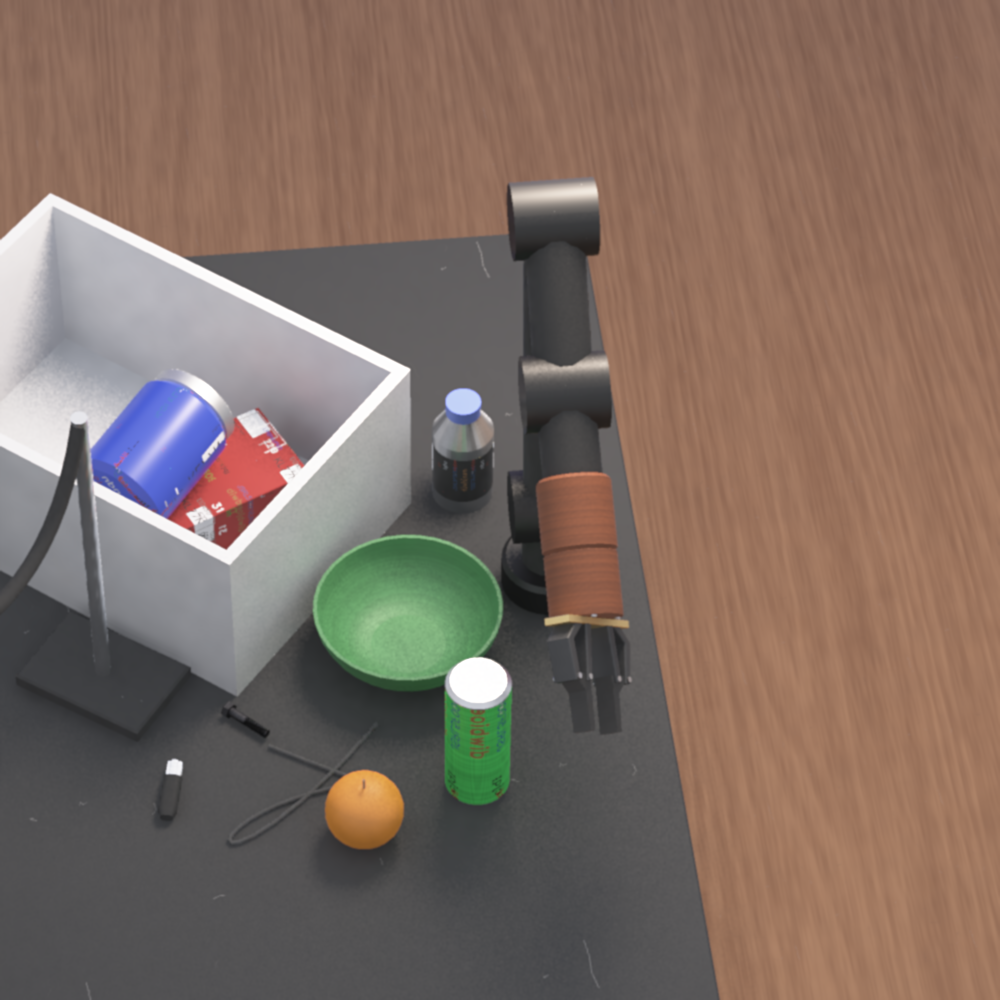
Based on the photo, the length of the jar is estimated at 0.12 meters.
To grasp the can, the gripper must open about 0.05 meters.
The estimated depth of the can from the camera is 3.23 meters.
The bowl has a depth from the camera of 3.44 meters.
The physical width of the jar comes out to 0.09 meters.
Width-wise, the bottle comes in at 0.05 meters.
